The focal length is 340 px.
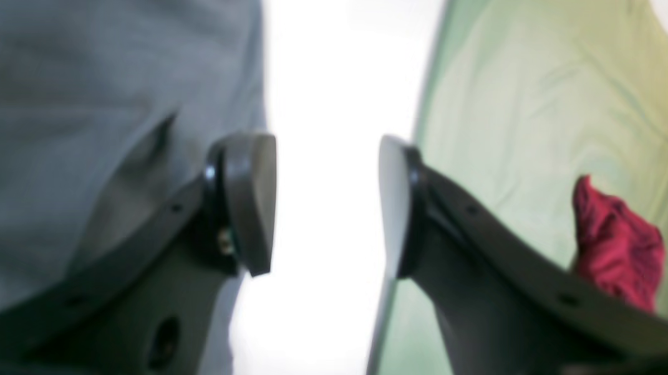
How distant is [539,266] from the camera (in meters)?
0.06

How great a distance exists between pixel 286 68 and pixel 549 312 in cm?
22.2

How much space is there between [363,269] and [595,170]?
44.6 centimetres

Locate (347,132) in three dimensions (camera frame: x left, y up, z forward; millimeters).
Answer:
(-10, 43, 268)

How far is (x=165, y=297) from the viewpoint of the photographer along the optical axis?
0.07 metres

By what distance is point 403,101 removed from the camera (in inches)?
11.78

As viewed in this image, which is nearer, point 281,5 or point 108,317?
point 108,317

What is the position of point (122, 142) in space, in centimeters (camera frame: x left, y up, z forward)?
(11.6, 2.5, 18.4)

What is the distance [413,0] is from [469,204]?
280mm

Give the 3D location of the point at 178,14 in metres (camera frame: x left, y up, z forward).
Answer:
(0.092, 0.103, 0.199)

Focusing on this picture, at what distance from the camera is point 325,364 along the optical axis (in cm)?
26.4

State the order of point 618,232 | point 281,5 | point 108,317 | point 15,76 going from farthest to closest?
point 618,232 > point 281,5 > point 15,76 > point 108,317

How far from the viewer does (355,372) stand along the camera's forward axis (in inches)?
10.99

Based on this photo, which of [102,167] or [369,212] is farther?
[369,212]

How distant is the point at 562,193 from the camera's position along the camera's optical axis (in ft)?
1.51

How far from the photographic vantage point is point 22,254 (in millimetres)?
161

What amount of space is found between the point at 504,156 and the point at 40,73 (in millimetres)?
400

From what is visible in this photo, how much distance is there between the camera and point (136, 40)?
0.614ft

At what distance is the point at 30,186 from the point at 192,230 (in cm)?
14.3

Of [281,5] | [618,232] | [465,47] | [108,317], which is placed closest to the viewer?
[108,317]

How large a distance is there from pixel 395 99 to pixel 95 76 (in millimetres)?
214

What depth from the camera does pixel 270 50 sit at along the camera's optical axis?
231mm
